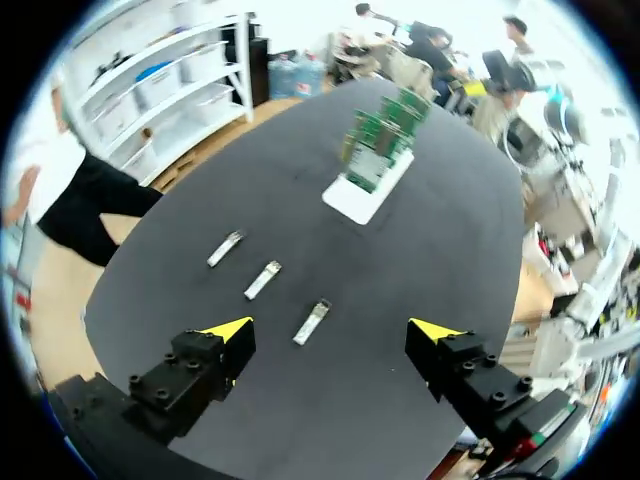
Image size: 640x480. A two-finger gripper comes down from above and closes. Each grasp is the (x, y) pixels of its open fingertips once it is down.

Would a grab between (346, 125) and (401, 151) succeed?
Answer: Yes

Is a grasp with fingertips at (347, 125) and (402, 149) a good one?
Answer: Yes

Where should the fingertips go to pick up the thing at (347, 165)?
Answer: [[342, 123], [405, 154]]

